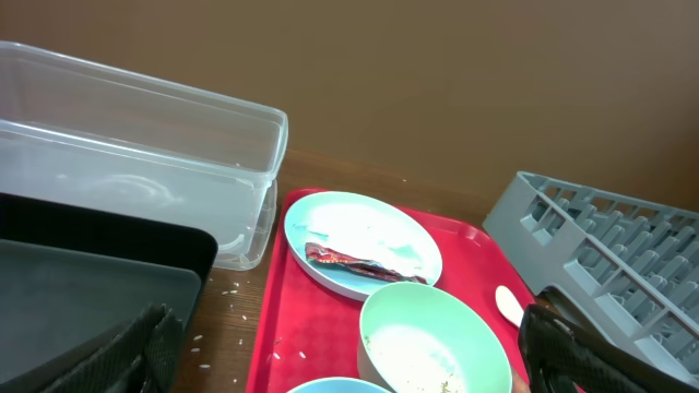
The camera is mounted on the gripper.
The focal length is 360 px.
[INFO] nearer of the spot at pixel x=366, y=55 and the spot at pixel x=204, y=359: spot at pixel x=204, y=359
[INFO] the spot at pixel x=639, y=179 depth value (inches): 28.0
[INFO] nearer of the spot at pixel x=613, y=166 and the spot at pixel x=246, y=333: spot at pixel x=246, y=333
[INFO] camera proximity the spot at pixel x=535, y=79 vs the spot at pixel x=350, y=331: spot at pixel x=350, y=331
[INFO] estimated 3D distance, the spot at pixel x=639, y=179 to the spot at pixel x=535, y=79 (inches): 13.5
